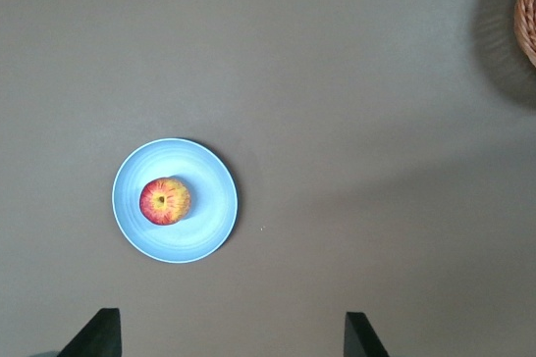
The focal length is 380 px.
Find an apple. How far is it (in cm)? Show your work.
Pixel: (166, 196)
Edges: (139, 201), (189, 201)
Size in the image = 189 - 139 = 50 px
Actual size ~ 7.3 cm
Depth = focal length * actual size / size in the image = 380 * 7.3 / 50 = 55.5 cm
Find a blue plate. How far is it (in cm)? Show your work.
Pixel: (187, 240)
Edges: (112, 200), (237, 200)
Size in the image = 237 - 112 = 125 px
Actual size ~ 19.8 cm
Depth = focal length * actual size / size in the image = 380 * 19.8 / 125 = 60.2 cm
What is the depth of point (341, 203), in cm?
60.3
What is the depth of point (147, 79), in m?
0.589
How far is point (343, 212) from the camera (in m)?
0.605
